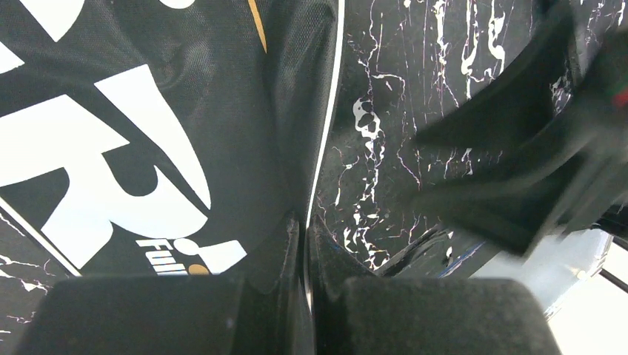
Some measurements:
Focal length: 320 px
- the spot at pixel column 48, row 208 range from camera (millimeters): 189
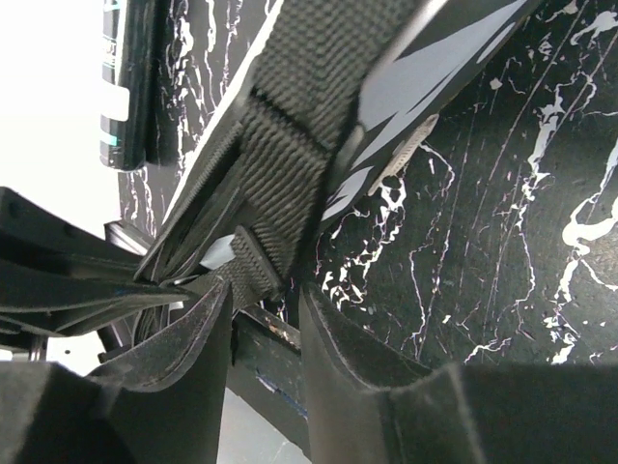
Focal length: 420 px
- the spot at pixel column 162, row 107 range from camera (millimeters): 550
